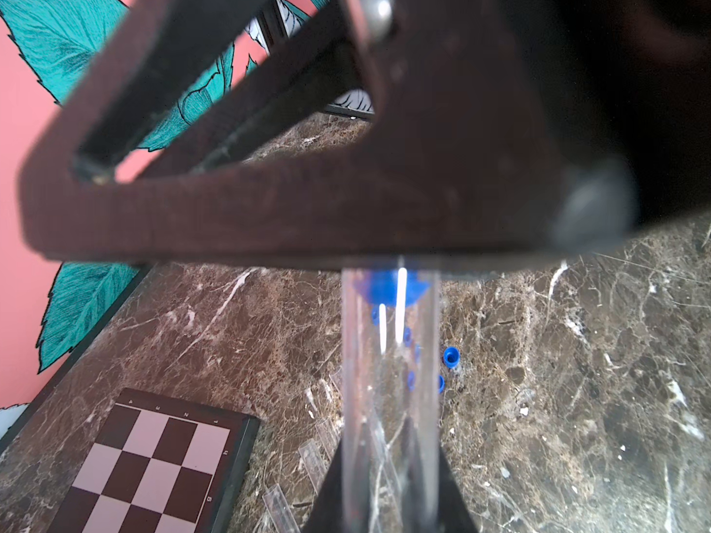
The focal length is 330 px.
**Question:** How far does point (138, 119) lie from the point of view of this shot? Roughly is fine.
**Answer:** Around 0.06m

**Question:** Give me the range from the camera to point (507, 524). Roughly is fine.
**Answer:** Around 0.26m

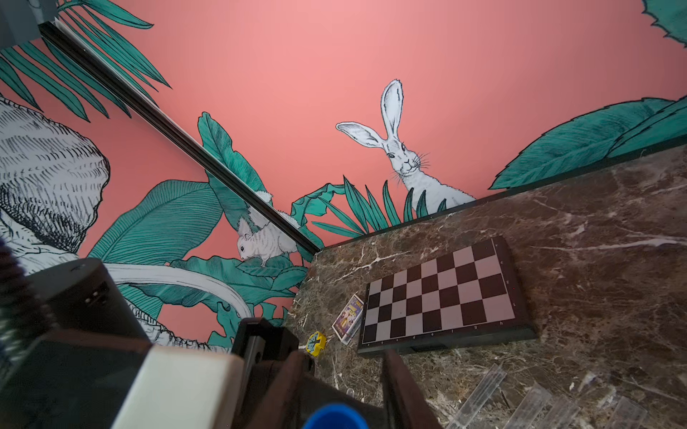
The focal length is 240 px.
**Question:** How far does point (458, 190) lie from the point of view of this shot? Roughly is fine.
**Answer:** Around 0.54m

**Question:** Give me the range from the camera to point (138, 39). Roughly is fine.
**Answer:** Around 0.59m

